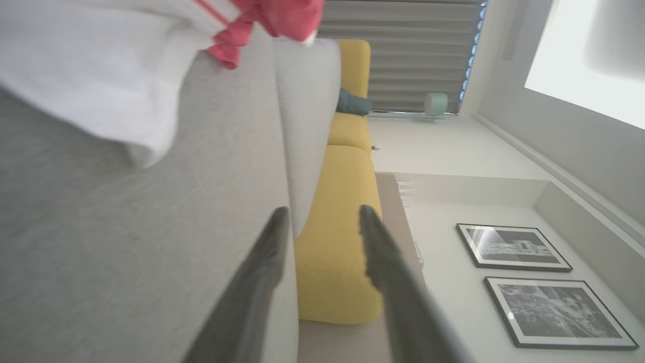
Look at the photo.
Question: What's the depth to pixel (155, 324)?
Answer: About 0.15 metres.

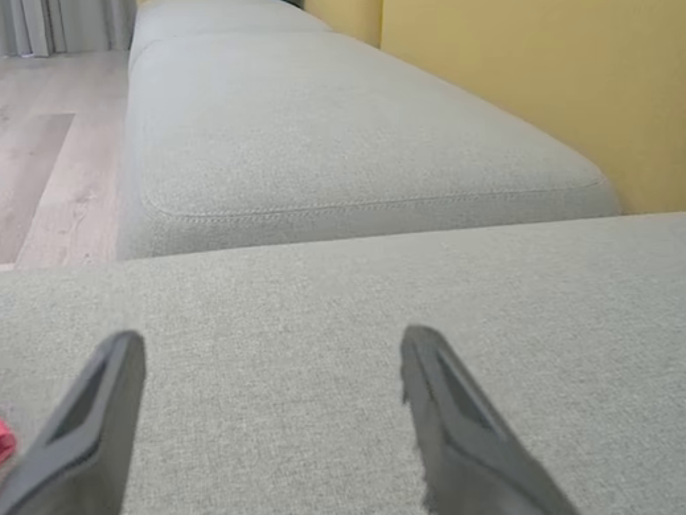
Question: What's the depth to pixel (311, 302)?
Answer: About 0.40 metres.

